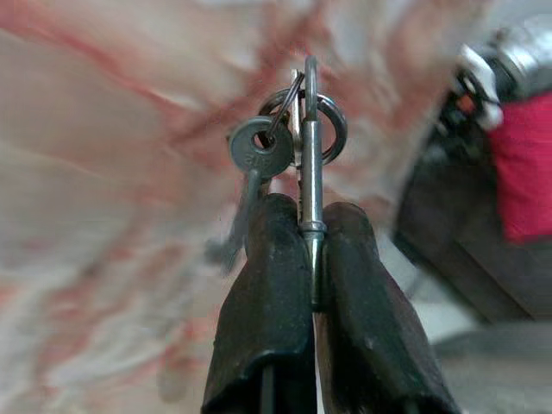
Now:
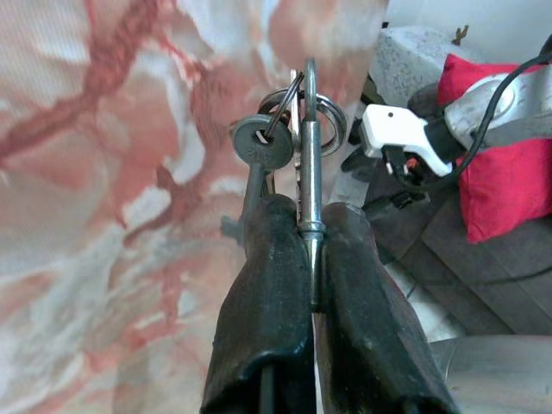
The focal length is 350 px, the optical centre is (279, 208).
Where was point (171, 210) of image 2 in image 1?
hidden
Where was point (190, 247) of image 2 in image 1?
hidden
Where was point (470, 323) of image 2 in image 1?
[503, 324]
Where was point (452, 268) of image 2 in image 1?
[486, 269]
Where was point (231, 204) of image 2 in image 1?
hidden
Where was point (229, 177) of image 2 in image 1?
hidden
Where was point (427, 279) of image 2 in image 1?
[459, 280]
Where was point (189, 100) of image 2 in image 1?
hidden
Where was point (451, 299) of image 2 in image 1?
[483, 300]
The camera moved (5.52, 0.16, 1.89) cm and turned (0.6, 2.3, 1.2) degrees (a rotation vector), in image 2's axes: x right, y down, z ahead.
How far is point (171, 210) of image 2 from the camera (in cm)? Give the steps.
In image 1: hidden, so can't triangulate
Estimated depth ~ 21.1 cm
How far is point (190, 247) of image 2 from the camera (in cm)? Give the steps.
In image 1: hidden, so can't triangulate
Estimated depth ~ 24.5 cm
